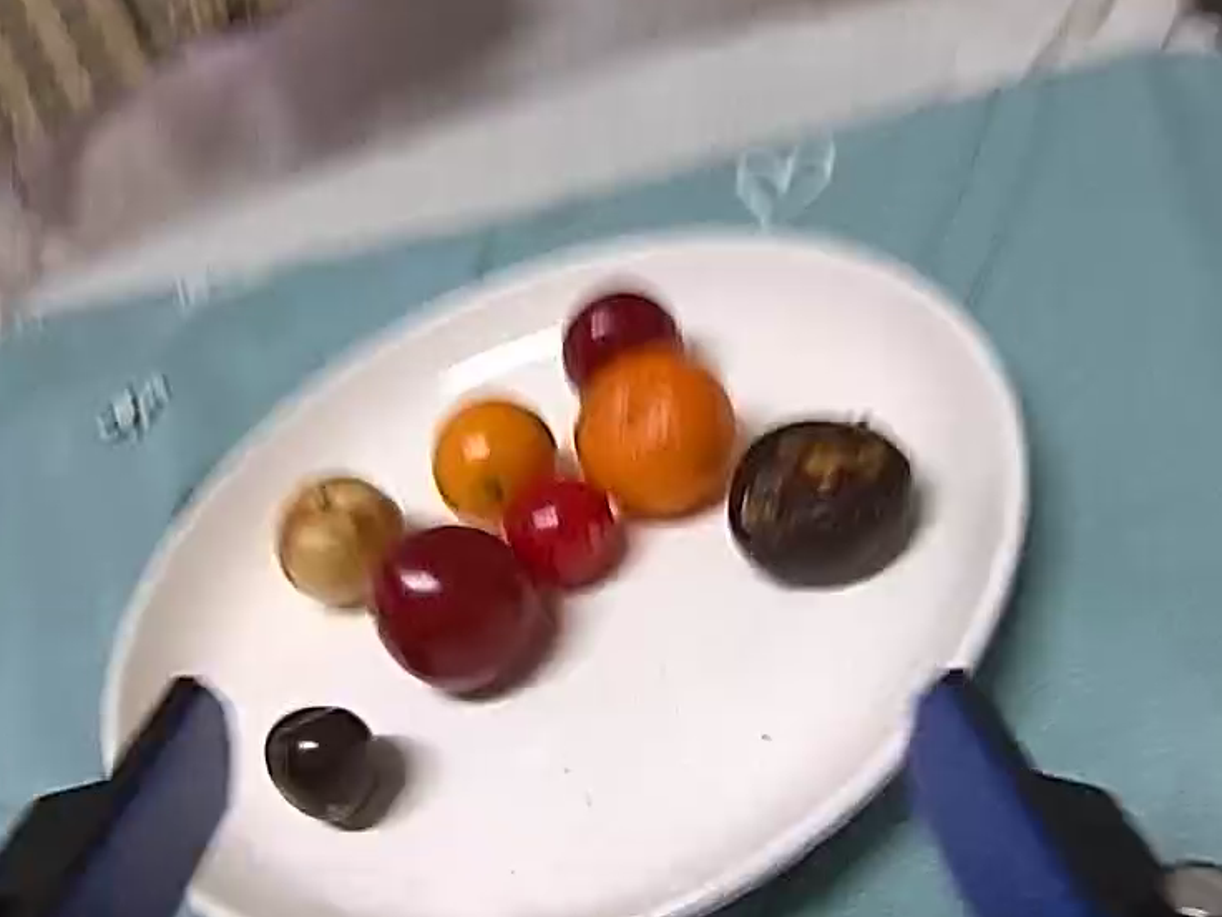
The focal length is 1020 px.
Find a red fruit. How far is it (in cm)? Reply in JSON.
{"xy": [558, 527], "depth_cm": 26.3}
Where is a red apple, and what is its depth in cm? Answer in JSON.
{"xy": [457, 610], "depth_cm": 23.9}
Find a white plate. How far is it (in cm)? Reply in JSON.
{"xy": [706, 723], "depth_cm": 22.1}
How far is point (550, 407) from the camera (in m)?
0.339
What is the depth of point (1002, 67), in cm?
40.1
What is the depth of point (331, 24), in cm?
107.4
